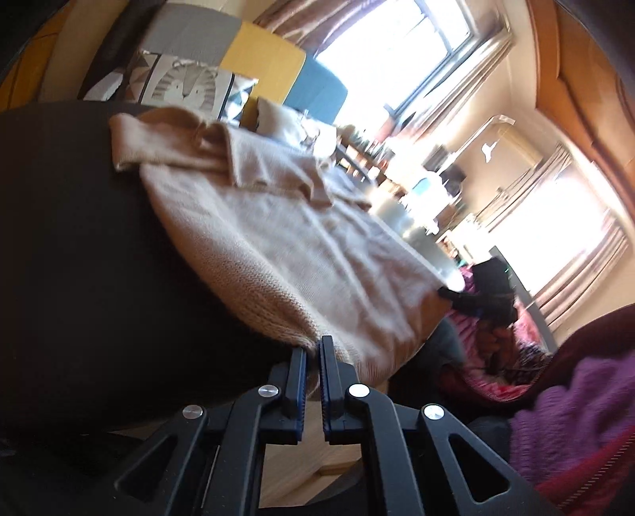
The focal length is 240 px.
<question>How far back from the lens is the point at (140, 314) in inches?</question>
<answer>5.7 inches</answer>
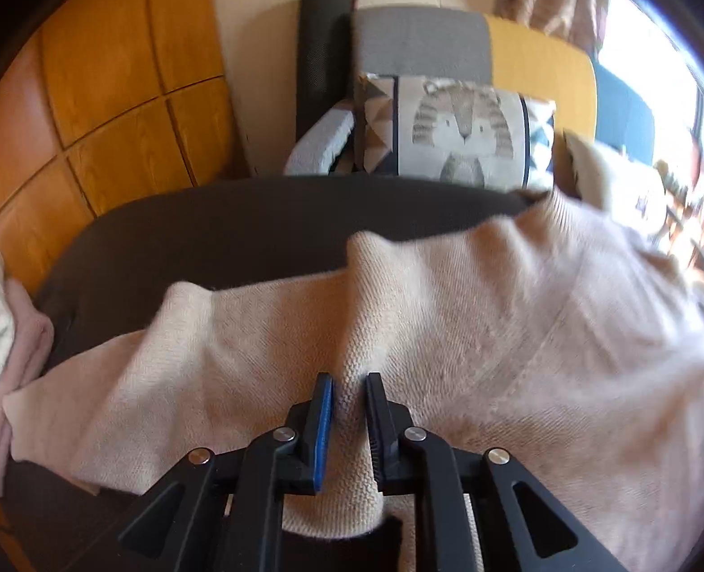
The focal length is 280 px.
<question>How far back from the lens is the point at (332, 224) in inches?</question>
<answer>8.2 inches</answer>
